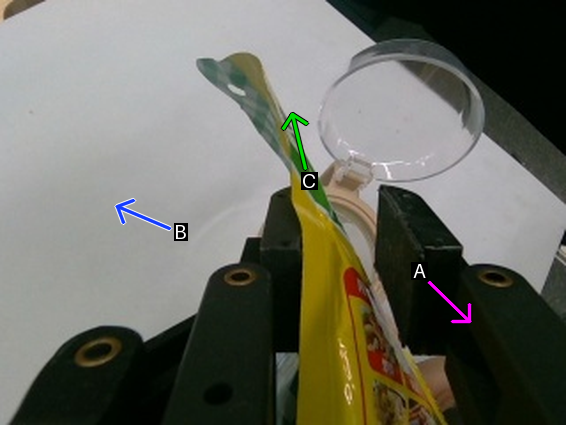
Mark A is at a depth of 0.068m.
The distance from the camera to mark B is 0.286m.
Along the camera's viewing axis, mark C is 0.356m out.
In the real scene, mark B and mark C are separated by 0.170m, point to point.
